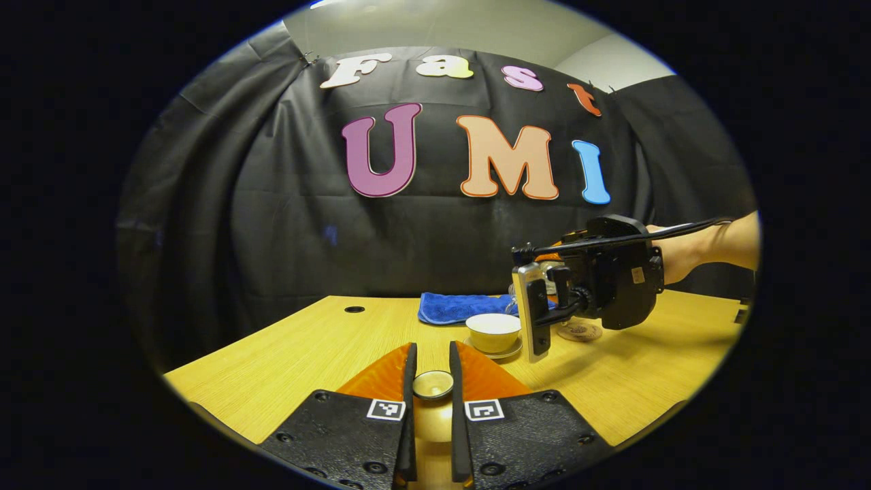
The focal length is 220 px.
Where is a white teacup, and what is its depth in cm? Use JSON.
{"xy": [494, 327], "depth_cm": 27.4}
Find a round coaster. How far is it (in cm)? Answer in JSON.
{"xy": [579, 332], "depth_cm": 29.8}
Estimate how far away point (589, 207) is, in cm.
61.3
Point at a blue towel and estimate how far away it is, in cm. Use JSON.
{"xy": [446, 310], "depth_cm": 42.3}
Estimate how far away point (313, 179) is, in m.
0.58
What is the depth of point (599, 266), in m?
0.14
